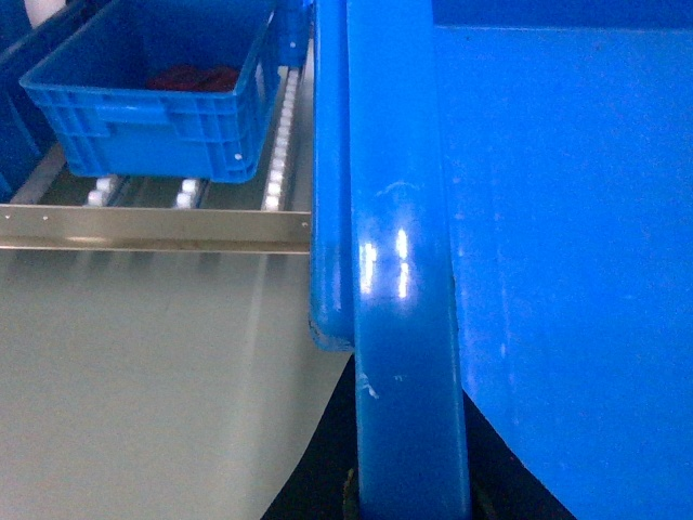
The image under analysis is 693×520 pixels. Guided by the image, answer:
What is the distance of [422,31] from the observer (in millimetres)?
78

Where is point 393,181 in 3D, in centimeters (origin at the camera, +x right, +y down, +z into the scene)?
(0.6, -1.4, 7.1)

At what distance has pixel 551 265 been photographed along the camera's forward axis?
0.766 feet

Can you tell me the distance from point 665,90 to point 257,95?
0.630m

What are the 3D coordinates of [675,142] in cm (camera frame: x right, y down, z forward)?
(19.0, -7.6, 26.0)

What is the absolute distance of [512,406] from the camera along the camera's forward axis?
210 mm

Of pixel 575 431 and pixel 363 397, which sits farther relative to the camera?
pixel 575 431

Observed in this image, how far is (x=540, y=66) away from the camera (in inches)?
10.41

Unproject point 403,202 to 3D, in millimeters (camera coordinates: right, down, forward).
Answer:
(7, -11, 71)

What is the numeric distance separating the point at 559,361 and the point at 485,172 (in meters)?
0.109

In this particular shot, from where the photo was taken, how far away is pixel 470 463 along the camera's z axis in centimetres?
6.7

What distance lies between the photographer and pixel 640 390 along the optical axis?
21.7 centimetres

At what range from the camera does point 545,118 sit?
0.257 m

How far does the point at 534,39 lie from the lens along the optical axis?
0.271m

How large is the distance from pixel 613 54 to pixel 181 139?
2.018 ft

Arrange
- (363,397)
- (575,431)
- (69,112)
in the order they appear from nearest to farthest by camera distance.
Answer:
(363,397), (575,431), (69,112)

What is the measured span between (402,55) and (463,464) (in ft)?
0.220

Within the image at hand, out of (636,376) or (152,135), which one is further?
(152,135)

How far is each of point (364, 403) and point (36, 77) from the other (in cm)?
81.1

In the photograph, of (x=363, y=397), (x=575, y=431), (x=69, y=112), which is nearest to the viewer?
(x=363, y=397)

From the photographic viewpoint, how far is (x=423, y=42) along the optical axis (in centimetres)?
7.7

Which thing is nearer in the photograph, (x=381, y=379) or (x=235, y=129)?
(x=381, y=379)

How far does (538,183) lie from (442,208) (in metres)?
0.202
